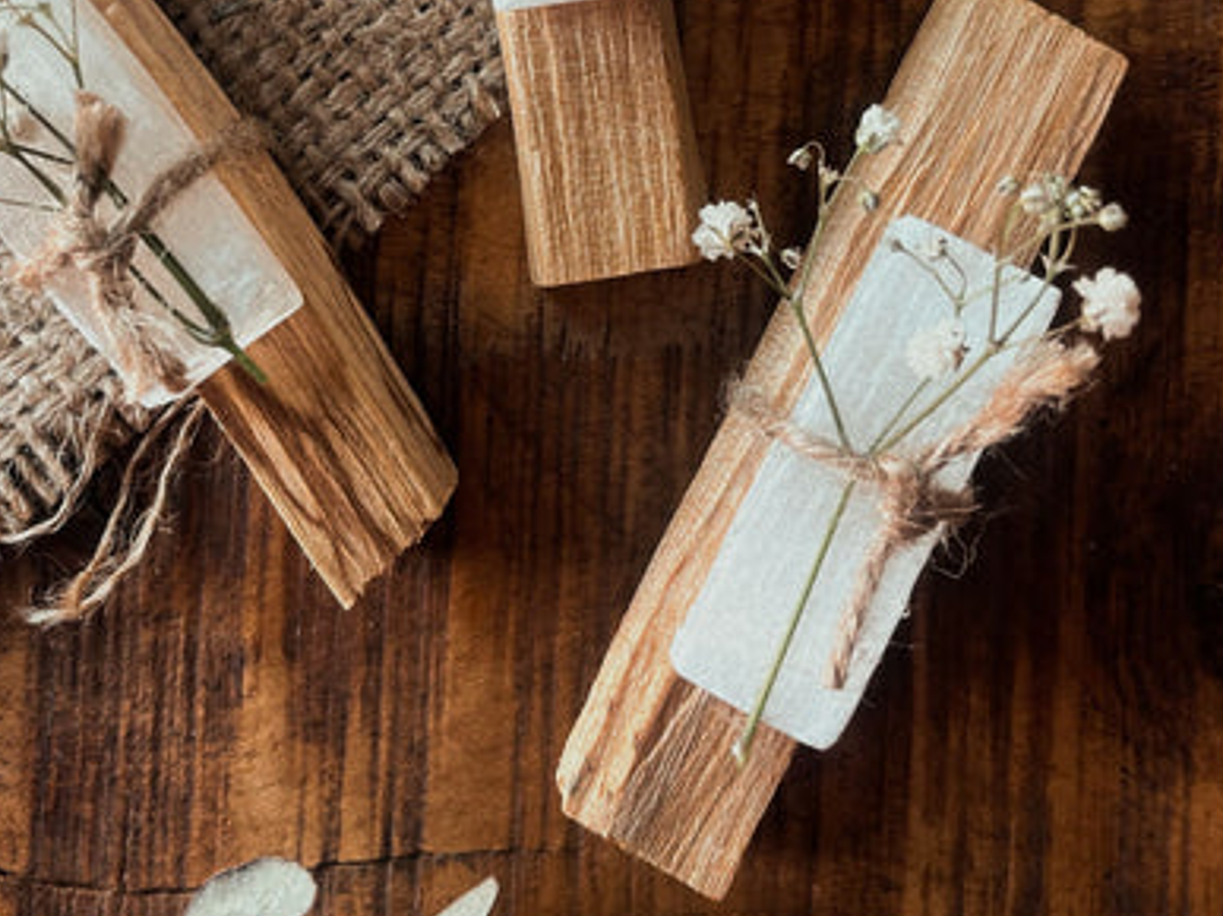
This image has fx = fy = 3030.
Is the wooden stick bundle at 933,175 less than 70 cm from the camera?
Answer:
Yep.
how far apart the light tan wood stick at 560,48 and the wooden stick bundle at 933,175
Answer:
Roughly 4.3 cm.
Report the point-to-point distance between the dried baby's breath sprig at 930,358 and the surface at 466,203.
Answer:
Roughly 6.4 cm.
